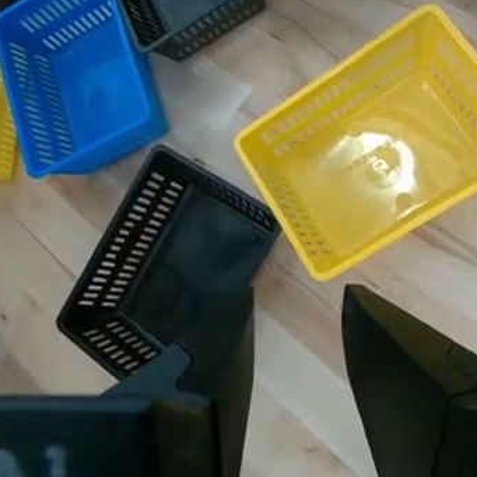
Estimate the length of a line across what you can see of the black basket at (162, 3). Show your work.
True size ≈ 10.1 cm
Edge pixels: (126, 16), (252, 16)
Size in pixels = 252 − 126 = 126 px
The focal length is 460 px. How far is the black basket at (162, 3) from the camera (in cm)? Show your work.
Depth = focal length × true size ÷ size in pixels = 460 × 10.1 ÷ 126 = 36.9 cm
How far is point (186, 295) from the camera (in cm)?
36.3
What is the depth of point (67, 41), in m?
0.429
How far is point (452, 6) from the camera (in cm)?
32.9
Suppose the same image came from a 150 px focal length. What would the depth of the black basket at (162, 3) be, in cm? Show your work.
Depth = focal length × true size ÷ size in pixels = 150 × 10.1 ÷ 126 = 12.0 cm
